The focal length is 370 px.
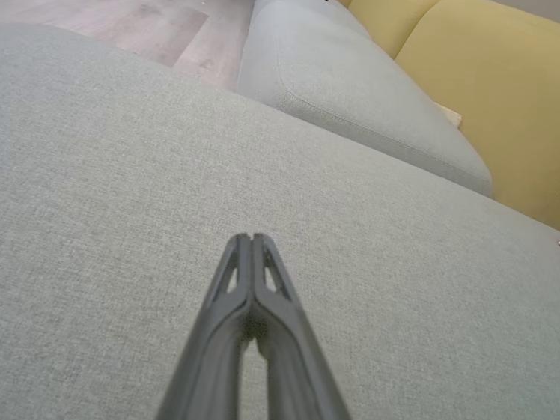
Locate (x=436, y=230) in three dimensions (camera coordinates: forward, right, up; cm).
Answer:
(37.7, 15.5, -2.1)

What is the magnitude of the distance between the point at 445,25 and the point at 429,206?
1273 millimetres

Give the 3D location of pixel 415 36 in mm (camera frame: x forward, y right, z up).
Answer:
(1582, 568, 735)

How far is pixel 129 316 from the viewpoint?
0.593 feet

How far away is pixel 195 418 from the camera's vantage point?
0.053 m

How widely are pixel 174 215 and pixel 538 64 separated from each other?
1031 millimetres

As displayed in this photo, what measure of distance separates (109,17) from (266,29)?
839 mm

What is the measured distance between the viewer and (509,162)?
88.6cm

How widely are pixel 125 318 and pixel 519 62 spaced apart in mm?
1140

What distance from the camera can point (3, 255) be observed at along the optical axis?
0.172 m

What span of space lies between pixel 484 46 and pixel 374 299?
1.169 metres

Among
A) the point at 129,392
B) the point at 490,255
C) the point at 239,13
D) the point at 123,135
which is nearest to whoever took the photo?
the point at 129,392

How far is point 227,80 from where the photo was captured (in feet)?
5.050

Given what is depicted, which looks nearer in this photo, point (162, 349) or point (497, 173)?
point (162, 349)

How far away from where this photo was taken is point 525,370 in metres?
0.282

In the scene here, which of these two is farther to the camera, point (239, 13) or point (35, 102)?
point (239, 13)

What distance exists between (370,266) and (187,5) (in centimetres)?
241.2

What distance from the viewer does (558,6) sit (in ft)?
4.390

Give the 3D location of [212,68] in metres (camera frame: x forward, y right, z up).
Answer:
(1.577, -0.297, 0.620)

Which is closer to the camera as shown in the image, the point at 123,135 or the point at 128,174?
the point at 128,174

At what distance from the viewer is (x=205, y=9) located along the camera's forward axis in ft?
7.699

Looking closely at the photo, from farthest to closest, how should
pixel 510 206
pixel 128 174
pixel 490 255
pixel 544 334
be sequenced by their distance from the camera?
pixel 510 206 → pixel 490 255 → pixel 544 334 → pixel 128 174

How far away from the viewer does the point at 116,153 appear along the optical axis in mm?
260
